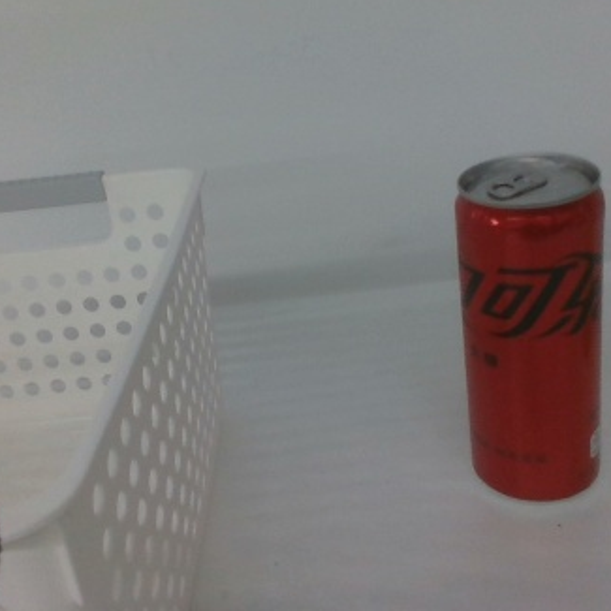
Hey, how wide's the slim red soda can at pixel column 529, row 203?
Around 2.0 in

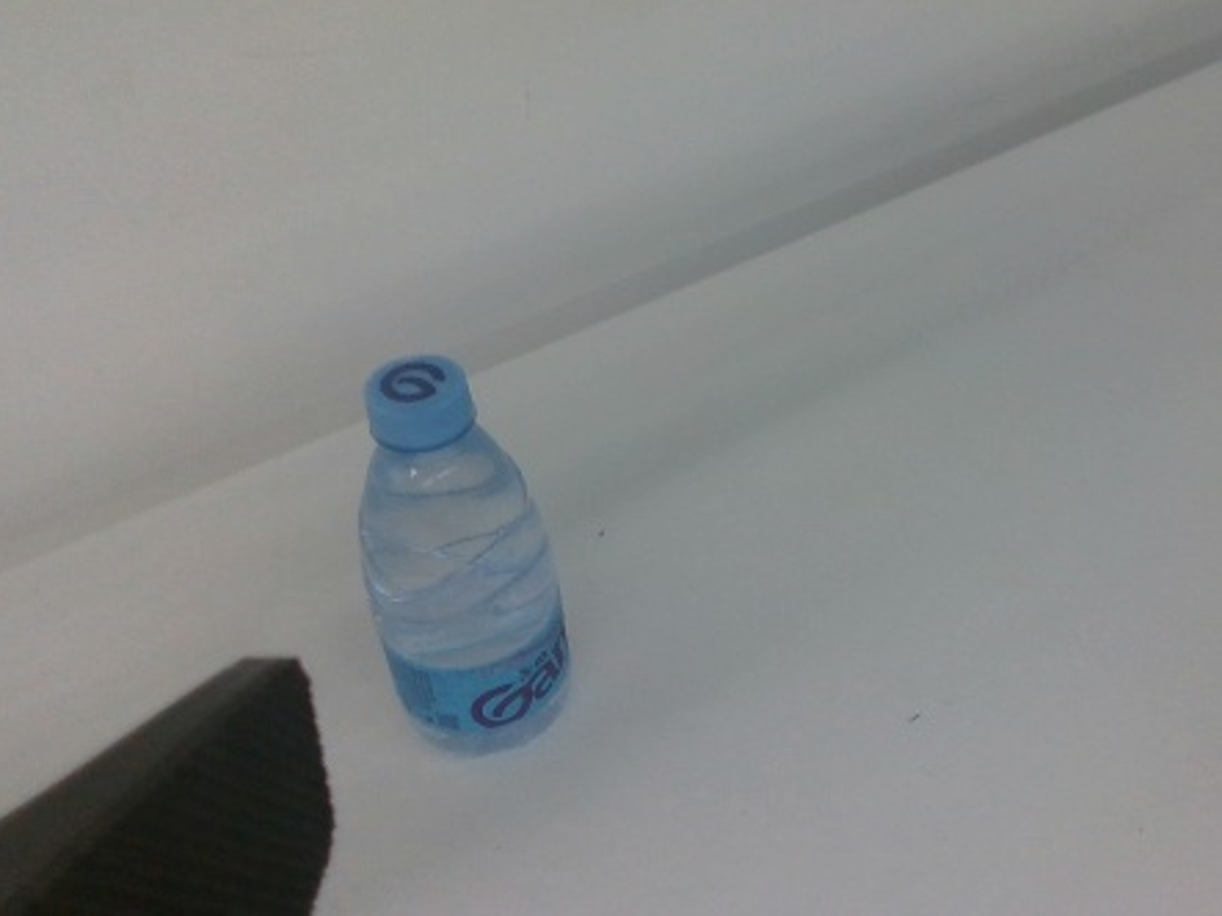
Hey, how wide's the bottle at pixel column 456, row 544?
Around 2.4 in

